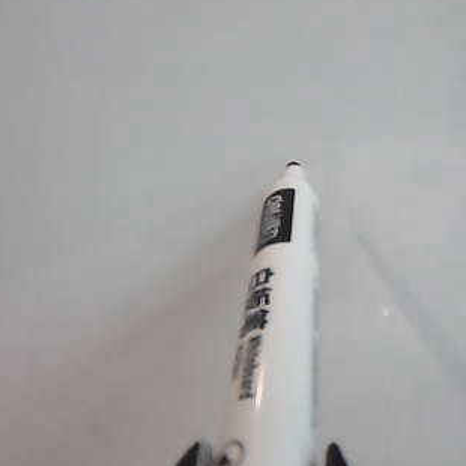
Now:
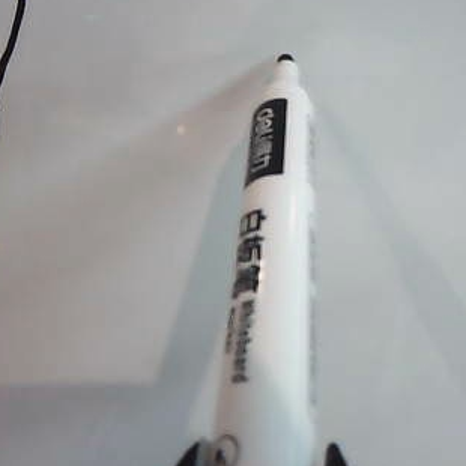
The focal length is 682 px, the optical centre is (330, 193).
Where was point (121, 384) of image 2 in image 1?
out of view
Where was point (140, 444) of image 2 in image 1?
out of view
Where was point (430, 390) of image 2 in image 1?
out of view
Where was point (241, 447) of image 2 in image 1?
moved
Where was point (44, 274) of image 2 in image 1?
out of view
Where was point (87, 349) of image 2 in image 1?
out of view
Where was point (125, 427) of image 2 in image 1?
out of view
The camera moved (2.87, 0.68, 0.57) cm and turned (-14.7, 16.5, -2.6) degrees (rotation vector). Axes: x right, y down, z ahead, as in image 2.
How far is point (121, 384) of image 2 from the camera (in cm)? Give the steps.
Match in image 1: out of view, so can't triangulate
Estimated depth ≈ 26.0 cm
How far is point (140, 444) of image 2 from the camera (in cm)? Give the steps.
Match in image 1: out of view, so can't triangulate
Estimated depth ≈ 27.1 cm
